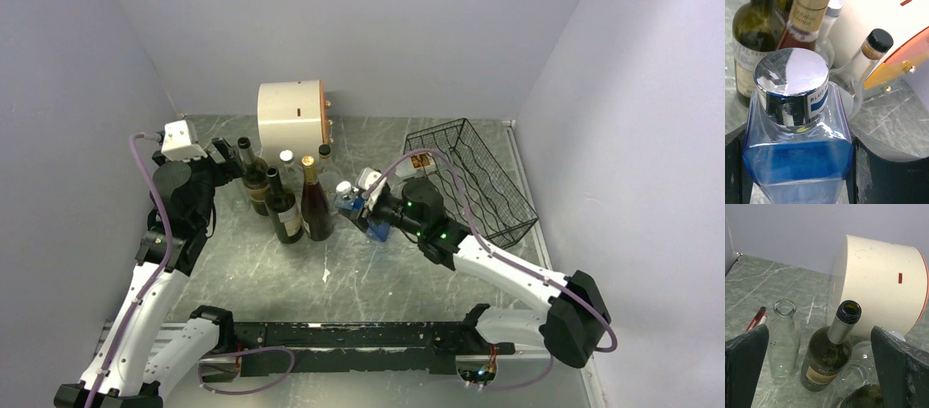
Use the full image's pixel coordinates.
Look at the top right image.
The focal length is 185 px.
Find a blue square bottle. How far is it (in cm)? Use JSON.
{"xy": [797, 149], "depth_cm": 9.4}
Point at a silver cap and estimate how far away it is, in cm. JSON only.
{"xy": [791, 72], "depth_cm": 8.2}
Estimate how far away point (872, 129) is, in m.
0.453
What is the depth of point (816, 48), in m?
0.300
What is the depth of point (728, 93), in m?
0.391
